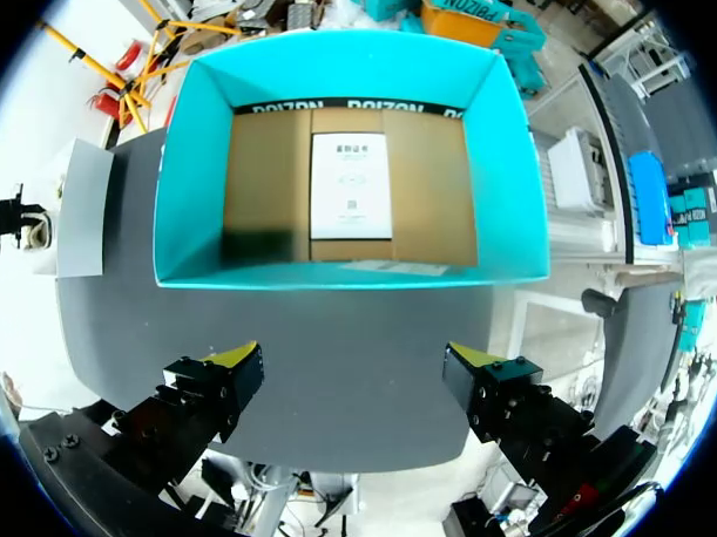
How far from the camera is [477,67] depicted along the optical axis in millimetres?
216

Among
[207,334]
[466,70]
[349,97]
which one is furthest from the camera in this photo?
[207,334]

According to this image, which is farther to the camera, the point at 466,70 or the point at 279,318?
the point at 279,318

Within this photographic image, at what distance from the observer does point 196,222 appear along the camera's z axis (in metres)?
0.262

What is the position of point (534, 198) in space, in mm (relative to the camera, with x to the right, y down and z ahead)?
(190, -73, 210)

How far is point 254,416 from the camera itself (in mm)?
355

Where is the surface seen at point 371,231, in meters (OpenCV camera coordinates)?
(0.018, -0.052, 0.346)

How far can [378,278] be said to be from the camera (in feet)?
0.696

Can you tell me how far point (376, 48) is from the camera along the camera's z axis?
8.22 inches

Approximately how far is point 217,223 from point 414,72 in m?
0.348

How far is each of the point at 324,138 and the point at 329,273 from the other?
8.68 inches

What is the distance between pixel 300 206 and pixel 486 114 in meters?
0.301

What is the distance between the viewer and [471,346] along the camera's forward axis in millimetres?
363

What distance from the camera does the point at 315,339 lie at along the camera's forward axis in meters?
0.352

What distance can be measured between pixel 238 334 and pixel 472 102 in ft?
1.683

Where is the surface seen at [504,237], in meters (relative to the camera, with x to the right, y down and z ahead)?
(0.186, -0.039, 0.277)

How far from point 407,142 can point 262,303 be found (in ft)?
1.072

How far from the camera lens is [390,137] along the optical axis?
33.7 cm

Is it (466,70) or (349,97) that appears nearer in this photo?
(466,70)

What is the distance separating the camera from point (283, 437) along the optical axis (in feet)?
1.175

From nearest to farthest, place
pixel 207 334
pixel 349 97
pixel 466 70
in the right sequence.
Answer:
pixel 466 70 → pixel 349 97 → pixel 207 334

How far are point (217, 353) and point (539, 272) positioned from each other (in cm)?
46.8

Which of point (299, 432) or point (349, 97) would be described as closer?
point (349, 97)
